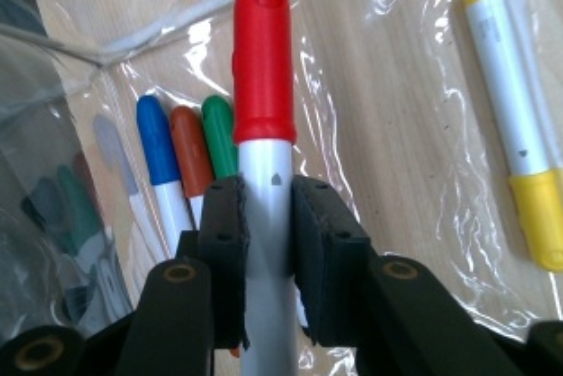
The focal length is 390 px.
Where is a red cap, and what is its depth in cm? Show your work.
Pixel: (261, 58)
Opposite edges: (232, 61), (289, 59)
Apparent span = √((289 − 232)² + (61 − 59)²) = 57 px
True span ≈ 1.7 cm
Depth = focal length × true span / apparent span = 390 × 1.7 / 57 = 11.6 cm
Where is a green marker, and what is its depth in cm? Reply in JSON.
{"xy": [216, 110], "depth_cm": 19.4}
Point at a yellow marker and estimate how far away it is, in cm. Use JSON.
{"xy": [535, 184], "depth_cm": 17.0}
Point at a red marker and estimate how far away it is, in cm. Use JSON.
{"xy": [263, 123], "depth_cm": 10.8}
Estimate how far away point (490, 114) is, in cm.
18.4
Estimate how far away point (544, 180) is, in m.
0.169
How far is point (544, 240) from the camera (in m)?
0.172
